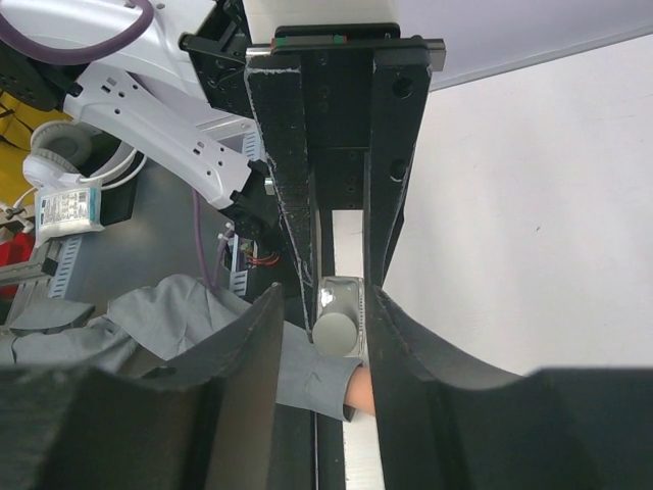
**Can you tell me which is farther away, the cap located at (336, 329) or the surface at (628, 96)?**
The surface at (628, 96) is deeper.

**Give me the range from the camera to the surface at (121, 359). Answer in millimetres.**
It's 575 millimetres away.

**depth of the surface at (364, 133)
Answer in millimetres.**
Around 181 millimetres.

**So how far away from us is the surface at (631, 321) in this picture? Answer in millimetres.**
Around 427 millimetres.

**Depth reading at the surface at (62, 299)? Answer in millimetres.**
It's 661 millimetres away.

